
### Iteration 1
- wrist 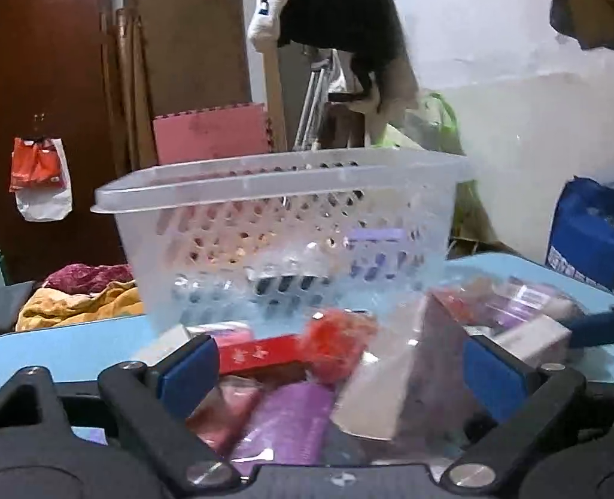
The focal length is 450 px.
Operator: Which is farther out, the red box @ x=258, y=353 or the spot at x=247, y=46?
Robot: The spot at x=247, y=46.
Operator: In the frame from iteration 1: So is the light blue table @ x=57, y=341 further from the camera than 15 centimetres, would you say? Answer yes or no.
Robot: Yes.
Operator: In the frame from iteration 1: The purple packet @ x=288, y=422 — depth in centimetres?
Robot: 17.3 centimetres.

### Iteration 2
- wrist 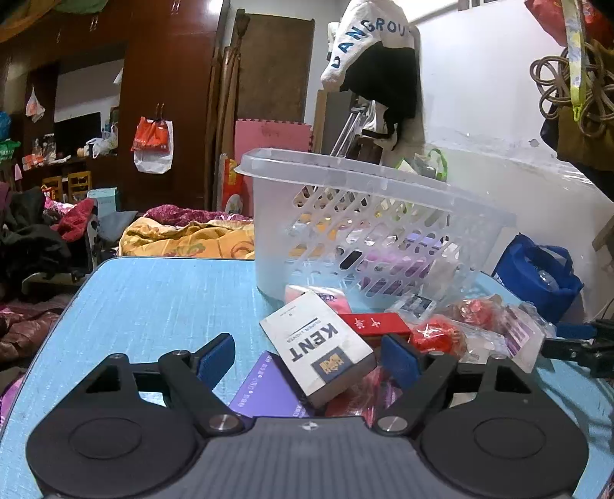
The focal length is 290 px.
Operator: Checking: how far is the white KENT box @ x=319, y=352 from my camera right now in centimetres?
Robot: 13.2 centimetres.
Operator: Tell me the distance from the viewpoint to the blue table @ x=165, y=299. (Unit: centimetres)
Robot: 23.8 centimetres.

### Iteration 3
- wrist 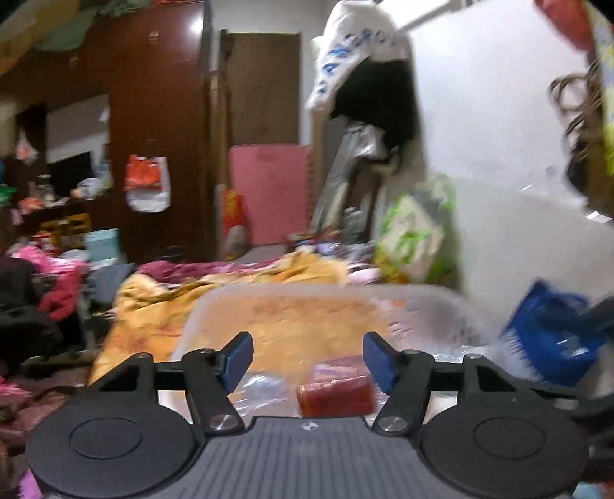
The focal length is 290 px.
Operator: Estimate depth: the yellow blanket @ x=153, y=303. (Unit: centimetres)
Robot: 93.0 centimetres.
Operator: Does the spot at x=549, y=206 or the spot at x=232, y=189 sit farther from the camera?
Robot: The spot at x=232, y=189.
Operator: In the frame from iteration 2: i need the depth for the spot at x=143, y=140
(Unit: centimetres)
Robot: 177.2 centimetres.
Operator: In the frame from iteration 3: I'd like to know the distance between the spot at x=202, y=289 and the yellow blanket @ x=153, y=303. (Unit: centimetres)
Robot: 19.5 centimetres.

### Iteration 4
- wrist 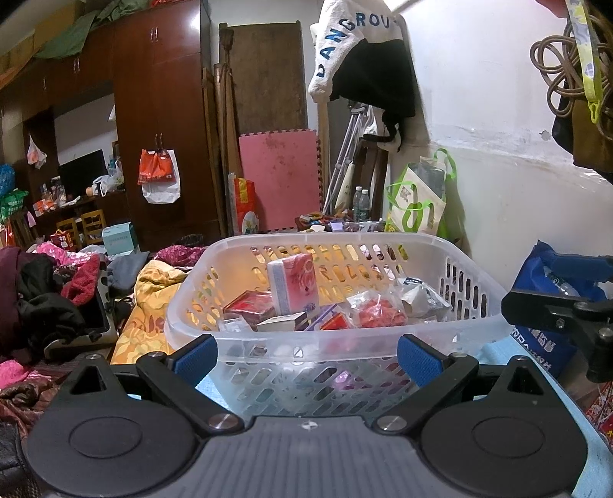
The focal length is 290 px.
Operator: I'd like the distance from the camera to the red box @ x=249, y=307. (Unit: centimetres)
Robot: 30.3 centimetres.
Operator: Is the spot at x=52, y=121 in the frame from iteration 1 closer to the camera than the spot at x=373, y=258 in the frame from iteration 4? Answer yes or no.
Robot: No.
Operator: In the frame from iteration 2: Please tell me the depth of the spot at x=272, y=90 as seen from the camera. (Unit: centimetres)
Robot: 231.8 centimetres.
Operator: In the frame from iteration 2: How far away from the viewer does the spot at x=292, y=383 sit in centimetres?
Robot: 13.2 centimetres.
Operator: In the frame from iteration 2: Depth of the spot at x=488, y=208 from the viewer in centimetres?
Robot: 22.0 centimetres.
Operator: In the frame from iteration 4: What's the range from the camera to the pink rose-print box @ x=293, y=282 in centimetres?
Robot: 29.5 centimetres.
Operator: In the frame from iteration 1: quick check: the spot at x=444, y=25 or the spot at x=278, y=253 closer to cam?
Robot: The spot at x=278, y=253.
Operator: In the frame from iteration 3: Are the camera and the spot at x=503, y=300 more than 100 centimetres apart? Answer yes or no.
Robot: No.
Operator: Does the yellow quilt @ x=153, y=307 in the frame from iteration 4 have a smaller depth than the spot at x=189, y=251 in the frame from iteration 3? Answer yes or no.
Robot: Yes.
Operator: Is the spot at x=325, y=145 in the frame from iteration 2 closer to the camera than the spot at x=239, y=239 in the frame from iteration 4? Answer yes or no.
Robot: No.
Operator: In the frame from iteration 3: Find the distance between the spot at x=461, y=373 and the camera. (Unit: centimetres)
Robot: 8.4 centimetres.
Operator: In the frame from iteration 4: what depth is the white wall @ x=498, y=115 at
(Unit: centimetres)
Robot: 62.7 centimetres.
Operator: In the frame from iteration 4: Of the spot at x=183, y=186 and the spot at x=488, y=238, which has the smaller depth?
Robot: The spot at x=488, y=238.
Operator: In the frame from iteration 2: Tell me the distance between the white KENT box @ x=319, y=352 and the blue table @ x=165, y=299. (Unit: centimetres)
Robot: 17.2 centimetres.
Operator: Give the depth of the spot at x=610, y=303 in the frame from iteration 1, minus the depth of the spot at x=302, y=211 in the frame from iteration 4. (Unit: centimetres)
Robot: -240.6 centimetres.
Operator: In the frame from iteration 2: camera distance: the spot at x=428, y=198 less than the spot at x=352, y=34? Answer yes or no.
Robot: Yes.
